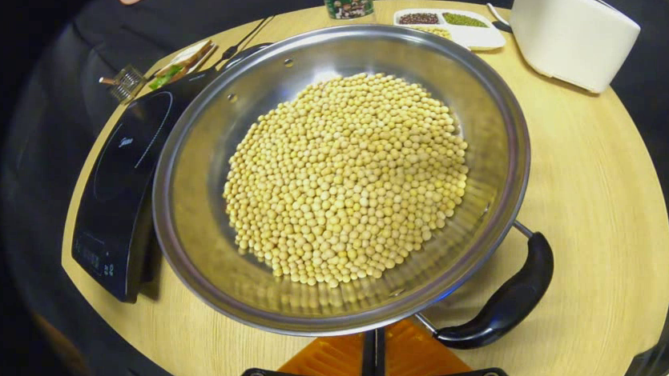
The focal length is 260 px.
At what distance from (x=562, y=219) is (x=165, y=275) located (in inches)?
14.30

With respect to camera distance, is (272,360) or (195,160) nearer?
(272,360)

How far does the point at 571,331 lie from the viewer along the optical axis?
0.302ft

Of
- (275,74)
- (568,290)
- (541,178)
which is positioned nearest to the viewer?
(568,290)

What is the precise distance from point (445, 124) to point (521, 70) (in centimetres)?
18.3

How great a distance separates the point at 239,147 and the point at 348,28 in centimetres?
15.6

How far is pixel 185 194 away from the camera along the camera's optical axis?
0.188m

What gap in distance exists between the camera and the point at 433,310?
13.7 centimetres

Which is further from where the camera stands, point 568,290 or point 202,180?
point 202,180

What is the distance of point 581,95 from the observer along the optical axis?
0.180 meters

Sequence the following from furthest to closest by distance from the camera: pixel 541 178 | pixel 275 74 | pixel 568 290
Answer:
pixel 275 74
pixel 541 178
pixel 568 290

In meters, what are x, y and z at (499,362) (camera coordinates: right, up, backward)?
(0.102, -0.131, -0.102)

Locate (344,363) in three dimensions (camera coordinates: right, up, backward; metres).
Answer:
(0.000, -0.079, -0.079)

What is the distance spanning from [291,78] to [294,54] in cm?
2.7

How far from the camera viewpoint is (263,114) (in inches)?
8.92

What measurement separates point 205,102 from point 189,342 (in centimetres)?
25.0

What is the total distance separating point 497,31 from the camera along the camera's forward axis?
9.78 inches

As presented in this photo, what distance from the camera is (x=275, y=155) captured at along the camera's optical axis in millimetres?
204

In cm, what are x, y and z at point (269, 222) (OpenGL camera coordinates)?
(-4.8, -2.8, -18.0)

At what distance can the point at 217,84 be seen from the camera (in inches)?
8.04

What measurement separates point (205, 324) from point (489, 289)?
22.9cm

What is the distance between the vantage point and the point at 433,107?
0.595 ft

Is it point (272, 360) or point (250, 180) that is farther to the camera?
point (250, 180)
